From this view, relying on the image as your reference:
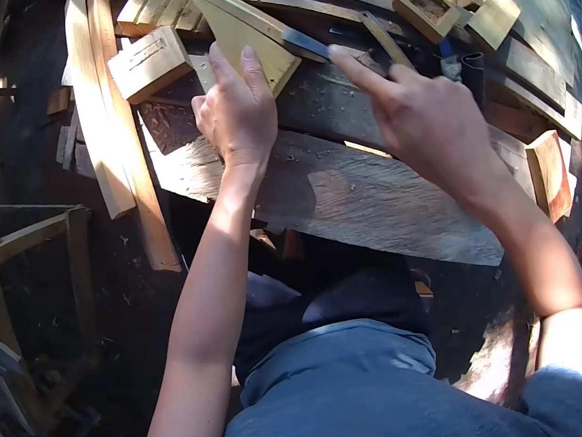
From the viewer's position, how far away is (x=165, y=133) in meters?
0.341

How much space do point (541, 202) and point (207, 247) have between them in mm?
498

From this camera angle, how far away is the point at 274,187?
356 mm

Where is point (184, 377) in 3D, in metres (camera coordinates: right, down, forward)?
(-0.094, 0.146, 0.220)

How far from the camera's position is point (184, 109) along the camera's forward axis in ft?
1.091

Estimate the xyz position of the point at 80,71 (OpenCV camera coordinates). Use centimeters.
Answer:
(-29.2, -20.4, 28.3)

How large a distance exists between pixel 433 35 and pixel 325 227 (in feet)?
0.996

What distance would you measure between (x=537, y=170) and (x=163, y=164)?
0.558m

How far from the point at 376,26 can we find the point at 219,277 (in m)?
0.363

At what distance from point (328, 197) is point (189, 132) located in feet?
0.643

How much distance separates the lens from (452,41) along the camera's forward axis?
0.994 feet

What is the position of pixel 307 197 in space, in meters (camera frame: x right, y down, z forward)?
(0.020, -0.027, 0.357)

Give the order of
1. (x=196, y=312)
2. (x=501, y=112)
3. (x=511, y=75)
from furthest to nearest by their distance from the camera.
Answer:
(x=501, y=112), (x=511, y=75), (x=196, y=312)

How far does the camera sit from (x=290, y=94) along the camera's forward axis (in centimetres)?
32.3

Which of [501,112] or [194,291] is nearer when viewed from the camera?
[194,291]

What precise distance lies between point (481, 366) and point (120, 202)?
1.884 metres

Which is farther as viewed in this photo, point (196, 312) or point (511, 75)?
point (511, 75)

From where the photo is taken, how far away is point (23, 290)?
1.141 meters

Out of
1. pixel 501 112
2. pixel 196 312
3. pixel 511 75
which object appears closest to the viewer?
pixel 196 312

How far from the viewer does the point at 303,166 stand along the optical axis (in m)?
0.350

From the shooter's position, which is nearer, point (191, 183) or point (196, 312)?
point (196, 312)

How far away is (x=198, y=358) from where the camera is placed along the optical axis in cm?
23.6

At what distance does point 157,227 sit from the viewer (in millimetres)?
339
